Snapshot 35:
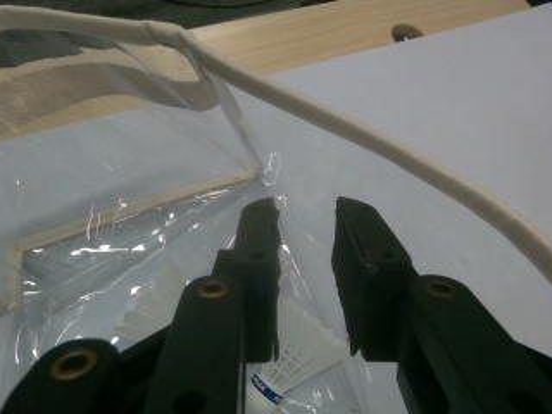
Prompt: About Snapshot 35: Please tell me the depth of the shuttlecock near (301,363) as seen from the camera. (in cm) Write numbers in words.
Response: twenty-eight centimetres

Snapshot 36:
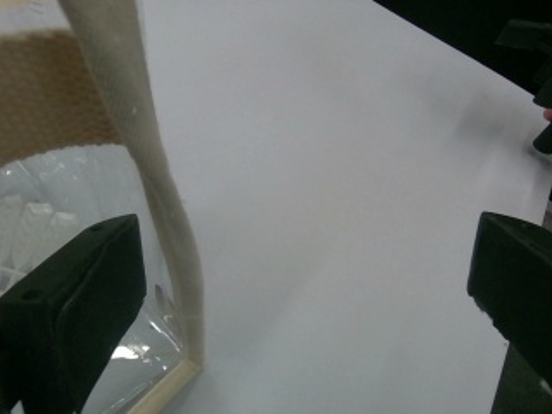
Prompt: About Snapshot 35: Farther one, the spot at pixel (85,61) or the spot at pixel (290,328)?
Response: the spot at pixel (290,328)

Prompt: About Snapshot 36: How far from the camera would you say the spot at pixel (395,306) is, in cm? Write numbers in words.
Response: twenty-six centimetres

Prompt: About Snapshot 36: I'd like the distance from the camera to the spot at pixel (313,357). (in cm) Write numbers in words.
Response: twenty-two centimetres

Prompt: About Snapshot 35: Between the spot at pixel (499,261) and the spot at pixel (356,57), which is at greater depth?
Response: the spot at pixel (356,57)

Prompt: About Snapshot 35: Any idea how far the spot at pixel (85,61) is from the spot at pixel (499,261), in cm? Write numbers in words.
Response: thirty-eight centimetres

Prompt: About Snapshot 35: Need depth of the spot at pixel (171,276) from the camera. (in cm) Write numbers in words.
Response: thirty centimetres

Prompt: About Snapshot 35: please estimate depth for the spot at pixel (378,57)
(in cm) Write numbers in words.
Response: forty-four centimetres

